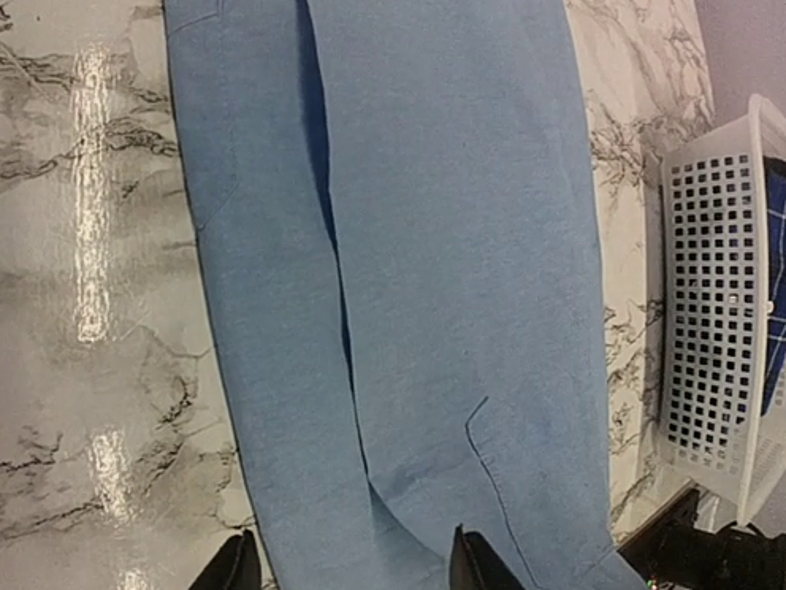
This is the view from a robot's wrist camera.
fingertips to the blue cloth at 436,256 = 17.7 cm
